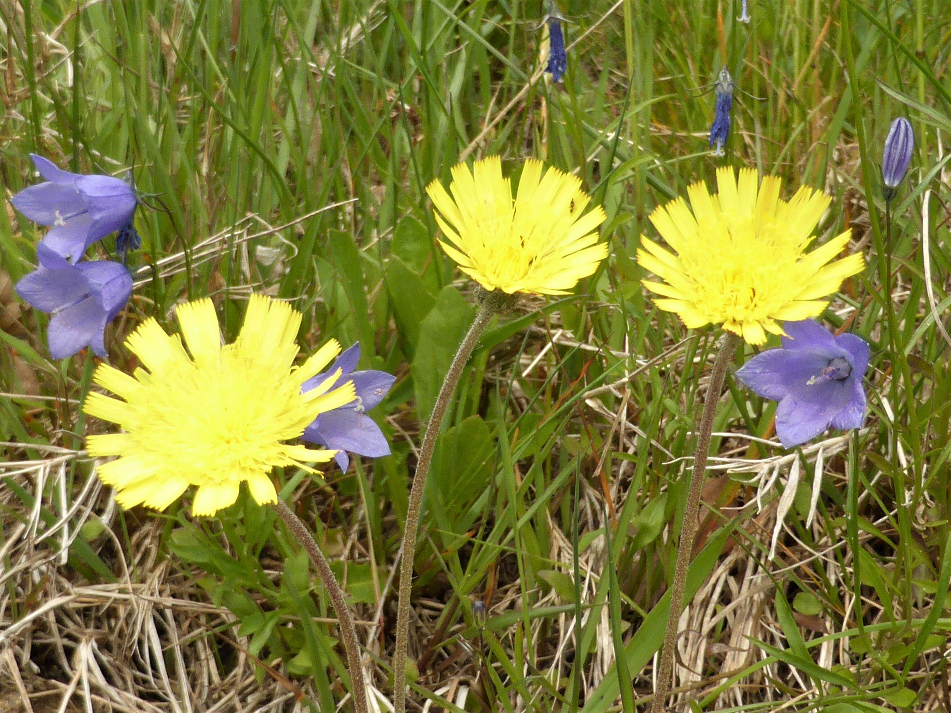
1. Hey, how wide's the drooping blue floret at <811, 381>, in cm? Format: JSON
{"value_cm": 2.2}
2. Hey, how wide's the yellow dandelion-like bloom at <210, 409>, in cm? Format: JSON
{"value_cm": 4.3}
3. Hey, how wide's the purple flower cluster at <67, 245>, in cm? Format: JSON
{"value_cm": 2.0}
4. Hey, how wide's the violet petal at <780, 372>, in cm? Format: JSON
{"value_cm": 0.9}
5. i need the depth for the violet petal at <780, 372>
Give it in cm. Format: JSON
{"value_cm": 25.3}
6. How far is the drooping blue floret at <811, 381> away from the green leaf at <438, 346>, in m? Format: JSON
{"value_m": 0.084}
